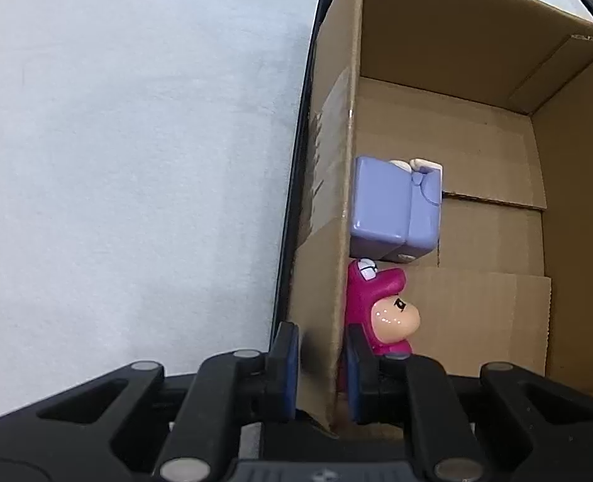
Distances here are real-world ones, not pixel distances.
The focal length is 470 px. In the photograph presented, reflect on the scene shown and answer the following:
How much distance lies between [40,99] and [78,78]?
2.6 centimetres

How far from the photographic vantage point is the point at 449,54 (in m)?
0.230

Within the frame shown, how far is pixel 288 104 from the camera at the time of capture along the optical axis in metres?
0.259

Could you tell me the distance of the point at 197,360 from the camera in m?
0.214

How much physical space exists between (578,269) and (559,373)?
0.057 meters

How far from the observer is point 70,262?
21.7cm

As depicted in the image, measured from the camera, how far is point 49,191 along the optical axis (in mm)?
225

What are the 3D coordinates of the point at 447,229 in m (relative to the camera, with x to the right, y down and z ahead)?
(0.080, -0.006, 0.239)

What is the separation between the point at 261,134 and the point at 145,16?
0.116 m

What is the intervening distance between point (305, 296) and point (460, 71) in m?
0.166

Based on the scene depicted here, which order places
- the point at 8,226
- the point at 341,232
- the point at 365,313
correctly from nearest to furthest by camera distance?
the point at 341,232, the point at 365,313, the point at 8,226

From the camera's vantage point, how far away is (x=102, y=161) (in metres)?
0.234

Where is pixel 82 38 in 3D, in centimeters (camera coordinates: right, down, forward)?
(-13.7, -12.5, 25.3)

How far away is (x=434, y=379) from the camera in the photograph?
0.087 metres

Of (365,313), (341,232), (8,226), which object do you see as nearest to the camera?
(341,232)

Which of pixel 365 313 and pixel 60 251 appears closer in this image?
pixel 365 313

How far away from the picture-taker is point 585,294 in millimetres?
207

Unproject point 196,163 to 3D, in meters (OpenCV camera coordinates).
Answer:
(-0.053, -0.040, 0.241)

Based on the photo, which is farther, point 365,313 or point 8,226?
point 8,226

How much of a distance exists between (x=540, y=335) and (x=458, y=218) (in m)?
0.080

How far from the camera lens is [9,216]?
21.8 centimetres

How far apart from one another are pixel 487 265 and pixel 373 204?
0.086 meters

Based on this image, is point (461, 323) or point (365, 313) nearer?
point (365, 313)
